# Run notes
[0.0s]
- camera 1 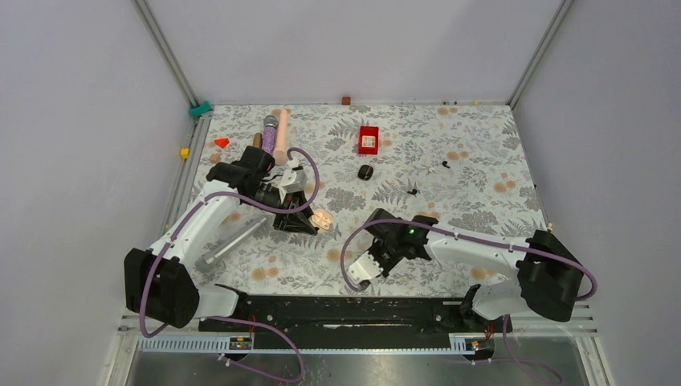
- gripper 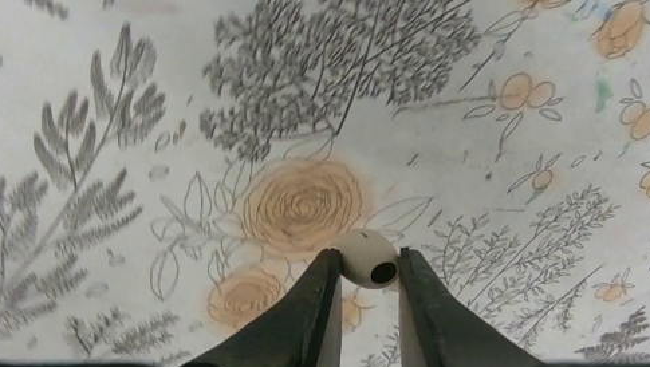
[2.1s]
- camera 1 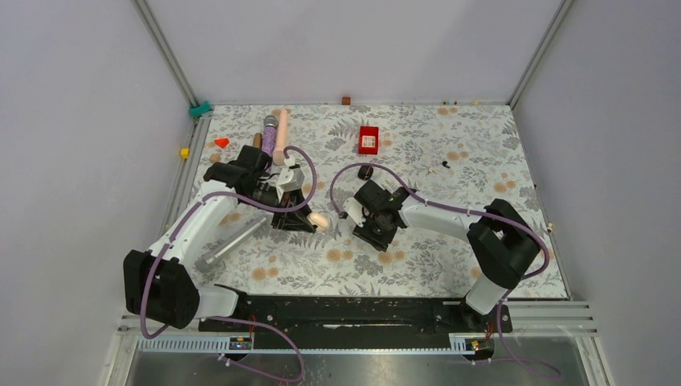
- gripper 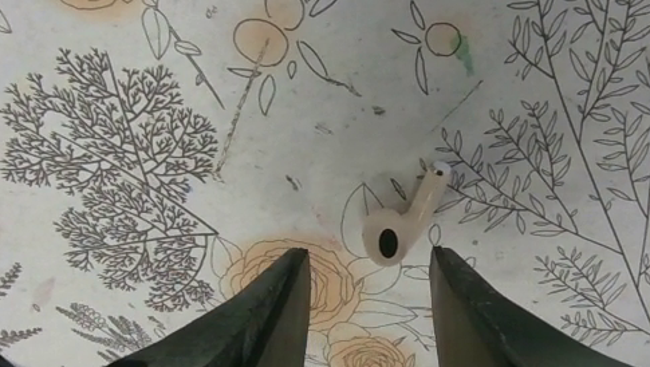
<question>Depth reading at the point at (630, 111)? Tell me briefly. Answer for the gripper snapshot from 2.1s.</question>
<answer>0.137 m from the camera.</answer>
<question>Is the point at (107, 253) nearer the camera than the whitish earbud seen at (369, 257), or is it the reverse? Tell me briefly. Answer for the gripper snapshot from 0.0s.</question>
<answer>the whitish earbud seen at (369, 257)</answer>
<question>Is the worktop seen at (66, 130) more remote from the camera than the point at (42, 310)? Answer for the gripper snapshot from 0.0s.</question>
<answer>No</answer>
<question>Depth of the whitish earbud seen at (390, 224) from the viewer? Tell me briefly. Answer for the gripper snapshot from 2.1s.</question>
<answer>Close to 0.161 m.</answer>
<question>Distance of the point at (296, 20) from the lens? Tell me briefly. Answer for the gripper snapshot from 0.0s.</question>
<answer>It's roughly 0.152 m from the lens.</answer>
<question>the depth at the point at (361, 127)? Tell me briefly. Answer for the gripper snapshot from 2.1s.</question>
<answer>About 0.146 m.</answer>
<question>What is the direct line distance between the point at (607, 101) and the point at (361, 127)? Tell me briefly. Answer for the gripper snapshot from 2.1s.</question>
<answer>Estimated: 0.061 m.</answer>
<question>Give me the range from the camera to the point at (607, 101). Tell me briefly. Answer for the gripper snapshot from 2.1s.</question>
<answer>I'd estimate 0.136 m.</answer>
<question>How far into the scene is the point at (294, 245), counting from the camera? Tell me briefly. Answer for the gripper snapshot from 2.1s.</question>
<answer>0.169 m, roughly.</answer>
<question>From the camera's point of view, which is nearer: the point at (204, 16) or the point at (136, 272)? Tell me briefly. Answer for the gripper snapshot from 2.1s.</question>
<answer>Should be the point at (204, 16).</answer>
